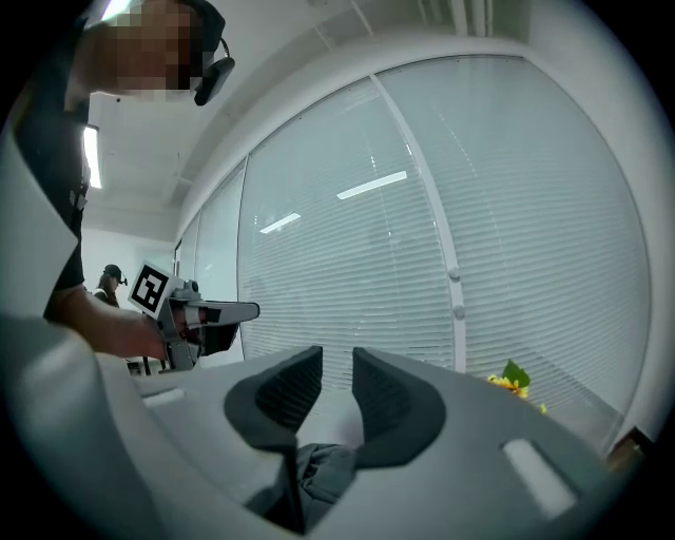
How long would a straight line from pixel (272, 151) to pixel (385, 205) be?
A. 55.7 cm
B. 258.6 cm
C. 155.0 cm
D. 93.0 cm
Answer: D
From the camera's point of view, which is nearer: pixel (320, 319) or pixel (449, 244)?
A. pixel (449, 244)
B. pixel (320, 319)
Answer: A
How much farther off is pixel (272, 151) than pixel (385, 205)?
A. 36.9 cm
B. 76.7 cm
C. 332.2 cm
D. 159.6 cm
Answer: A
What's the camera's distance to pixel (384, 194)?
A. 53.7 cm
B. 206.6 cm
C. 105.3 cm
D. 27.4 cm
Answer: A
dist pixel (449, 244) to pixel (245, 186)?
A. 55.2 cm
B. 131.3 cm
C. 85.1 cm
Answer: B
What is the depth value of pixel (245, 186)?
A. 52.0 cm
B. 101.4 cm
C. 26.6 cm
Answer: B
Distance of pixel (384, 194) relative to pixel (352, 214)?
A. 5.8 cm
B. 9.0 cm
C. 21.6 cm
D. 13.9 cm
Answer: D
